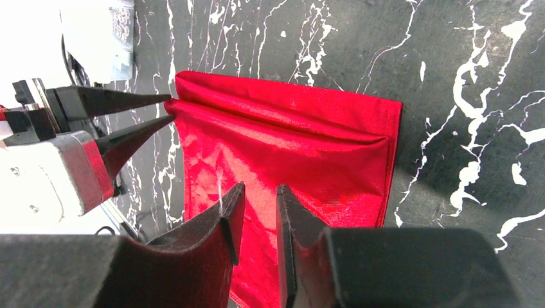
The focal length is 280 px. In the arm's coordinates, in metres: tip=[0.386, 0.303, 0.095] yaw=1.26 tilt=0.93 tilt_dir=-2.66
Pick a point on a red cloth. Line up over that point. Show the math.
Red cloth: at (271, 133)
Going straight down, the gripper lands at: (325, 163)
Offset right in the picture ≈ -0.049 m
Offset up in the picture ≈ 0.016 m
Picture right, in the arm's axes = (cos(yaw), sin(yaw)) = (cos(1.26), sin(1.26)) = (0.306, 0.952)
Picture up, in the arm's axes = (-sin(yaw), cos(yaw)) = (-0.952, 0.306)
Move = offset right · picture right + offset up · picture up = -0.049 · (0.306, 0.952) + 0.016 · (-0.952, 0.306) = (-0.030, -0.042) m
Goal = tip + move = (0.386, 0.303) + (-0.030, -0.042) = (0.356, 0.261) m
Distance to move = √((-0.030)² + (-0.042)²) = 0.052 m
Lined up before moving (within 0.02 m)? 0.052 ≥ 0.02, so no
